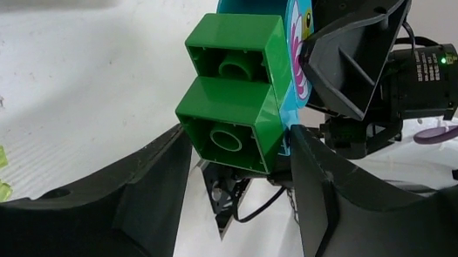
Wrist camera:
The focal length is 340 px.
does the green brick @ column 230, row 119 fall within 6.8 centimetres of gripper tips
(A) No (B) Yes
B
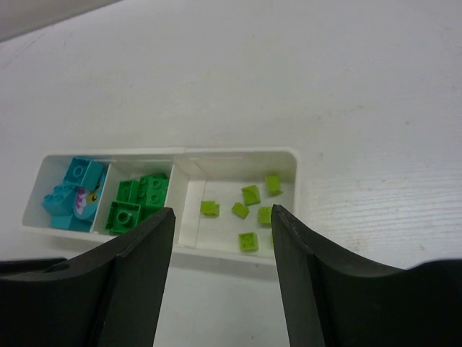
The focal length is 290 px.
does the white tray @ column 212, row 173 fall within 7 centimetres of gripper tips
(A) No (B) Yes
A
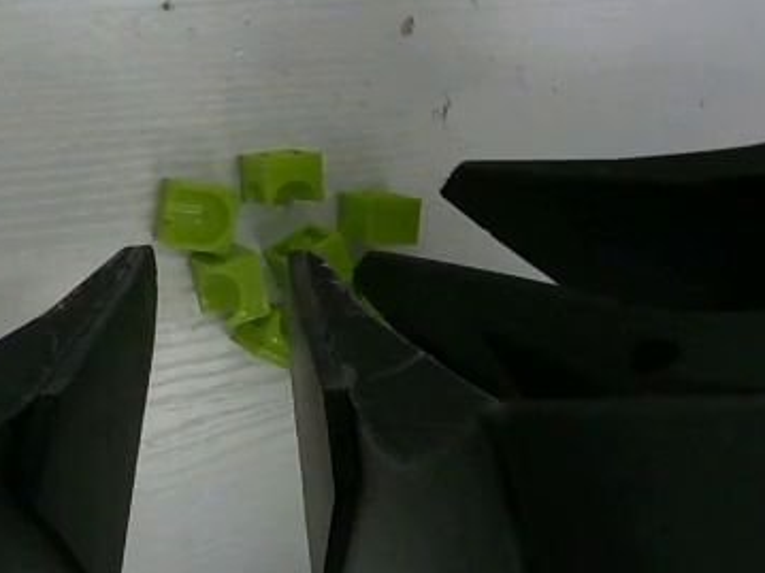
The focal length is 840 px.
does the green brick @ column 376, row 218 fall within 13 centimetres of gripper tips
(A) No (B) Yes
B
